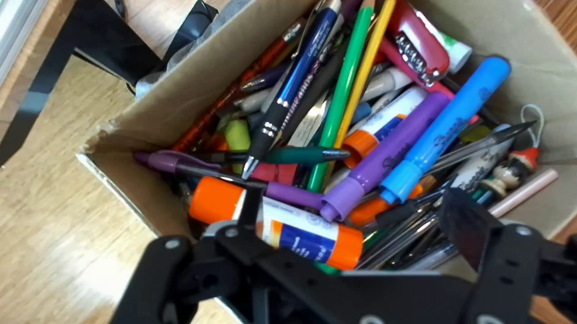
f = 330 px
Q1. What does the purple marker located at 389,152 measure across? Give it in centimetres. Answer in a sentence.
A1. The breadth of the purple marker located at 389,152 is about 1.7cm.

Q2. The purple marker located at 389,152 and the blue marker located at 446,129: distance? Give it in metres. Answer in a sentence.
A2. The 3D distance between the purple marker located at 389,152 and the blue marker located at 446,129 comes to 0.038m.

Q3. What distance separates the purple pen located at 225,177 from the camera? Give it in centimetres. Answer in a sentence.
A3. In camera coordinates, the purple pen located at 225,177 has a depth of 20.8cm.

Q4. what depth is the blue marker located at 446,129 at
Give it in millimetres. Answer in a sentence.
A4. In camera coordinates, the blue marker located at 446,129 has a depth of 207mm.

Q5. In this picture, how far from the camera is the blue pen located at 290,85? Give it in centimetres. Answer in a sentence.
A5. The z-distance from the camera to the blue pen located at 290,85 is 20.6cm.

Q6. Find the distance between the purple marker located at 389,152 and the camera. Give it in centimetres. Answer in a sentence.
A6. Measured from the camera, the purple marker located at 389,152 is 20.7cm away.

